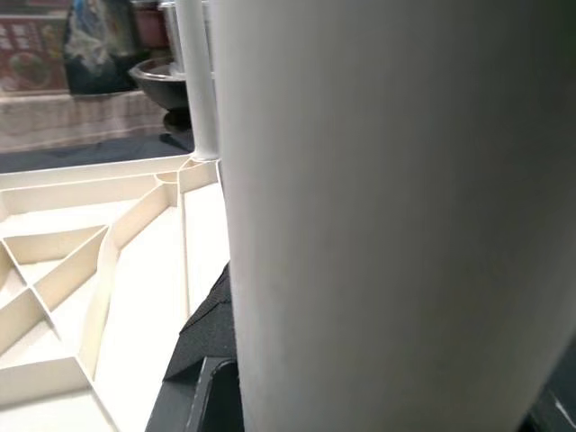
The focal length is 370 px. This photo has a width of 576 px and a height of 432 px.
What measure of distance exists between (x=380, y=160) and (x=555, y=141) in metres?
0.019

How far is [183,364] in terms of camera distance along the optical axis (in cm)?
6.4

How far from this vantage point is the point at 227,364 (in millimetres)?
64

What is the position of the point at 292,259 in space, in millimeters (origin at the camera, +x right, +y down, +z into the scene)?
(1, 6, 48)

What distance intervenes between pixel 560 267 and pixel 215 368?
0.179 feet

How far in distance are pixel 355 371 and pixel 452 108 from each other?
1.46 inches

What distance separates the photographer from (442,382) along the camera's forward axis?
0.173 ft

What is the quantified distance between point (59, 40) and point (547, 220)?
1090 mm

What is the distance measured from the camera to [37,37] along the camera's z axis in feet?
2.824

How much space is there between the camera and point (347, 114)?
0.127 ft

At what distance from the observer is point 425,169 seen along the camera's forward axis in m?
0.040

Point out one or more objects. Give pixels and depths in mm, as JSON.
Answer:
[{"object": "leg", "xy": [386, 217], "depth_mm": 43}]

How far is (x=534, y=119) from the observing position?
38 millimetres

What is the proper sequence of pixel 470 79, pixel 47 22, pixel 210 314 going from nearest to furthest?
pixel 470 79 < pixel 210 314 < pixel 47 22

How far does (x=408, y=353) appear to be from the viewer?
1.97 inches

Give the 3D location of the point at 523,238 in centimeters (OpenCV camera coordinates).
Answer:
(2.8, 0.3, 4.4)

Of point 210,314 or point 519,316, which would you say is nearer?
point 519,316

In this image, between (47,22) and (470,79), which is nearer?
(470,79)
